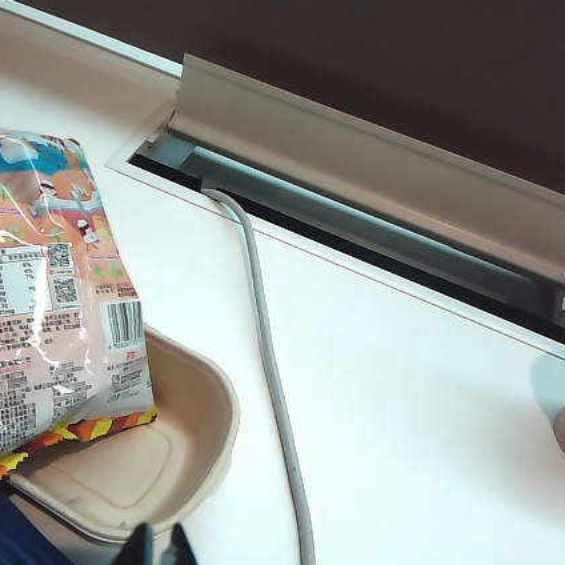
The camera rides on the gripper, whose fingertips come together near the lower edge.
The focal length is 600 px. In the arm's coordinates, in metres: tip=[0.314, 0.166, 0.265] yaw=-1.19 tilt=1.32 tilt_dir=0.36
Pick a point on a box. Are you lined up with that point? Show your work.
Box: at (193, 427)
Going straight down, the gripper lands: below the image
Offset right in the image ≈ 0.012 m
Offset up in the image ≈ 0.150 m
Image right, in the arm's axes = (cos(yaw), sin(yaw)) = (cos(-1.19), sin(-1.19)) = (0.372, -0.928)
Image up, in the arm's axes = (-sin(yaw), cos(yaw)) = (0.928, 0.372)
Move = offset right * image right + offset up * image up = 0.012 * (0.372, -0.928) + 0.150 * (0.928, 0.372) = (0.144, 0.045) m
Goal = tip + move = (0.314, 0.166) + (0.144, 0.045) = (0.458, 0.211) m
Length of the move = sqrt(0.144^2 + 0.045^2) = 0.151 m
Lined up (within 0.02 m)? 0.151 >= 0.02, so no
